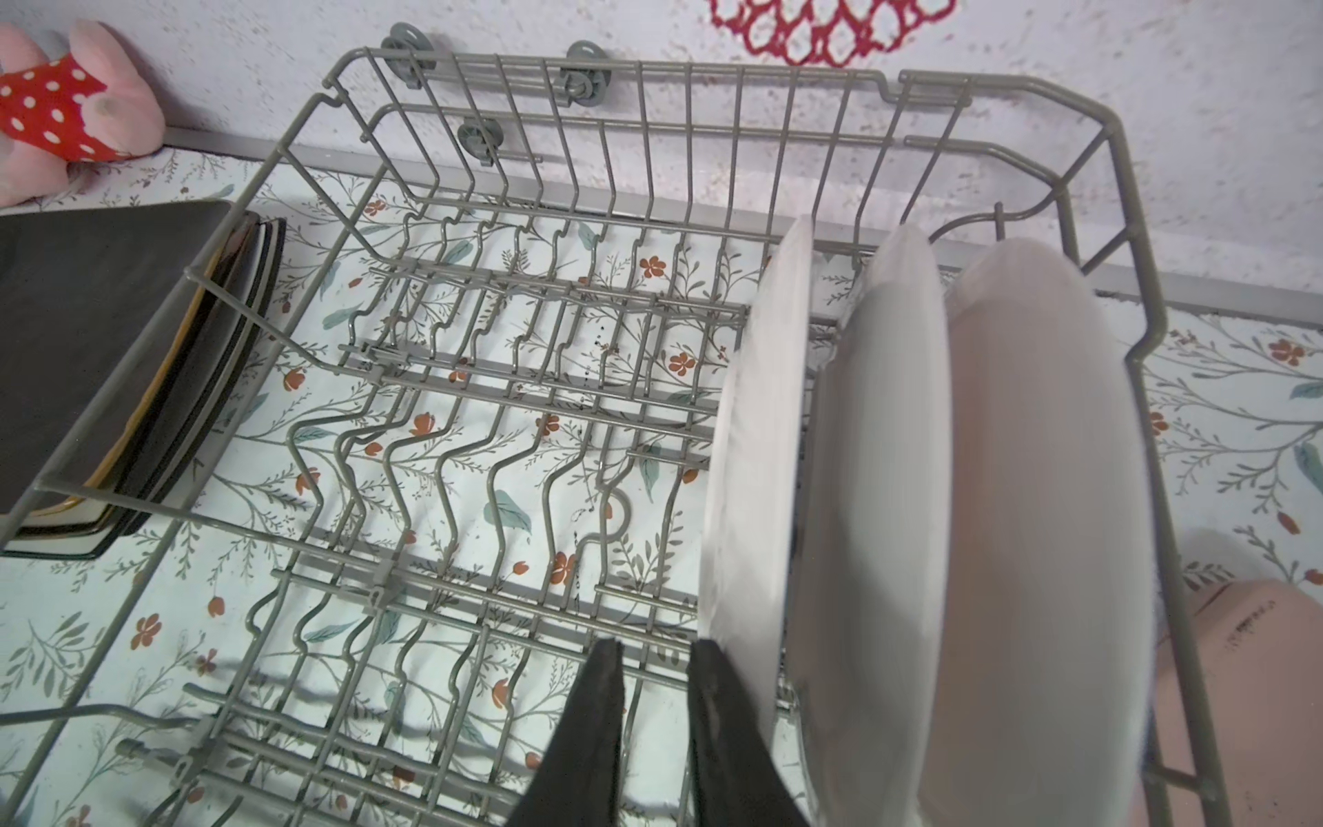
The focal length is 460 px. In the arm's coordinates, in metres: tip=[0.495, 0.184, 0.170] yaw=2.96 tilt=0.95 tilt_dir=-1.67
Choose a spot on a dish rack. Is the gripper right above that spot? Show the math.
Dish rack: pixel (448, 329)
Spot straight below the gripper: (684, 661)
Error right in the picture ≈ -0.155 m
Error up in the picture ≈ 0.189 m
Picture right, in the arm's axes = (cos(yaw), sin(yaw)) = (cos(2.96), sin(2.96)) = (-0.984, 0.181)
Picture up, in the arm's axes = (-sin(yaw), cos(yaw)) = (-0.181, -0.984)
Move = error right * picture right + error up * picture up = -0.155 * (-0.984, 0.181) + 0.189 * (-0.181, -0.984) = (0.118, -0.214) m
Target = tip + move = (0.495, 0.184) + (0.118, -0.214) = (0.613, -0.030) m
Distance to move = sqrt(0.118^2 + (-0.214)^2) = 0.244 m
Lined up (within 0.02 m)? 0.244 >= 0.02, so no
